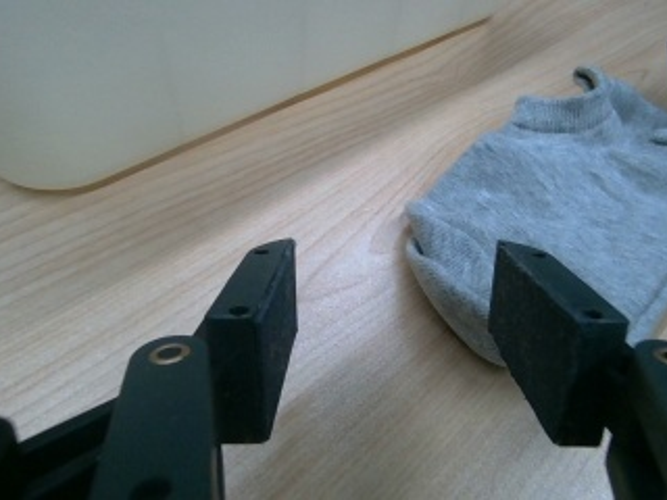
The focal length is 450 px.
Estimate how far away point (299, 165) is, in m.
0.175
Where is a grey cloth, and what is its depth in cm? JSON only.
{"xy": [590, 182], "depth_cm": 16.8}
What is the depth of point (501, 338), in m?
0.093
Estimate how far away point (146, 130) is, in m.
0.153
